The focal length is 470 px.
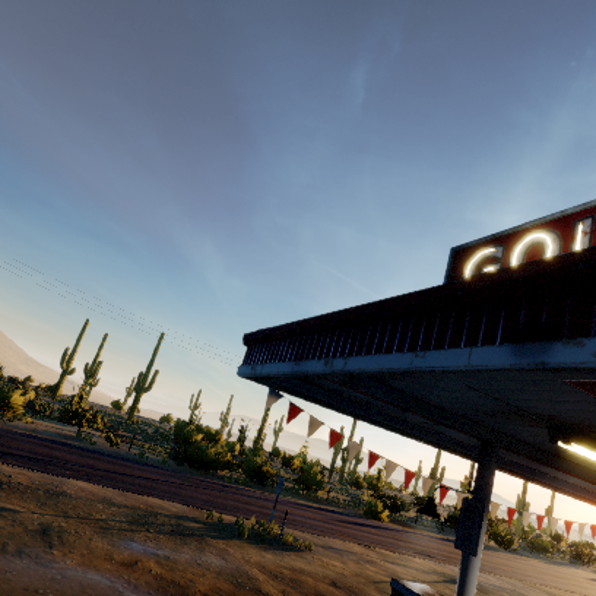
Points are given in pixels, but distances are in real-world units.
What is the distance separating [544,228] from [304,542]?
12.7 meters

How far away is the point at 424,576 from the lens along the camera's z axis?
635 inches

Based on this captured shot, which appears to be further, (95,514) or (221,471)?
(221,471)

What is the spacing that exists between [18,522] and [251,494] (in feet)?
50.4

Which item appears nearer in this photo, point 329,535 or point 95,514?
point 95,514

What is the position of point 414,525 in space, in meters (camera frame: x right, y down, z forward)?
(8.30, 16.39, 33.18)

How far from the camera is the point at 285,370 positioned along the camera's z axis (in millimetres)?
6720

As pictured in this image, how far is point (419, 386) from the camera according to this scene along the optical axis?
6.23 m

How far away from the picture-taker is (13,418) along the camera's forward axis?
75.8ft

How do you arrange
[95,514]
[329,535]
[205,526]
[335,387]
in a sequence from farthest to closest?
[329,535], [205,526], [95,514], [335,387]

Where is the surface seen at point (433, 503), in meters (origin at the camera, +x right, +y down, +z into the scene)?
(2.40, 3.69, 8.27)

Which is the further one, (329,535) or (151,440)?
(151,440)

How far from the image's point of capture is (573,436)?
589 cm

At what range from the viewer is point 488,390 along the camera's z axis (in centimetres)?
537

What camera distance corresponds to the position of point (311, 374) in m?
6.03

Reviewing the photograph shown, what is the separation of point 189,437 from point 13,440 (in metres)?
21.3

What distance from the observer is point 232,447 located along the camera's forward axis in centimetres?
4967

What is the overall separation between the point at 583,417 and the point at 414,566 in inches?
590

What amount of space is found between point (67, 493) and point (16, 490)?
145 cm

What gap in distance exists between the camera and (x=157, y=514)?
1306 centimetres

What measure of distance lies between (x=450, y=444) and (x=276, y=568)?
5.41 metres

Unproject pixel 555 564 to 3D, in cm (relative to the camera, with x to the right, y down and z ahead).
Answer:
(2023, 2108, 3652)

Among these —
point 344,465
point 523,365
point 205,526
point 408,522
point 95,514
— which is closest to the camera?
point 523,365
